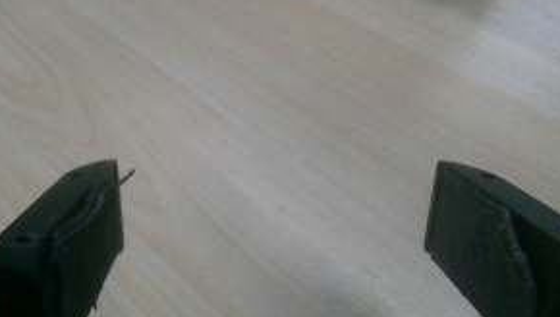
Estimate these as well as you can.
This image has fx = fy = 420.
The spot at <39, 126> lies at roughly eighteen centimetres from the camera.
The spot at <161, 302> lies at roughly fourteen centimetres from the camera.
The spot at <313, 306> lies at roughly fourteen centimetres from the camera.
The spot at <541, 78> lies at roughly eighteen centimetres from the camera.
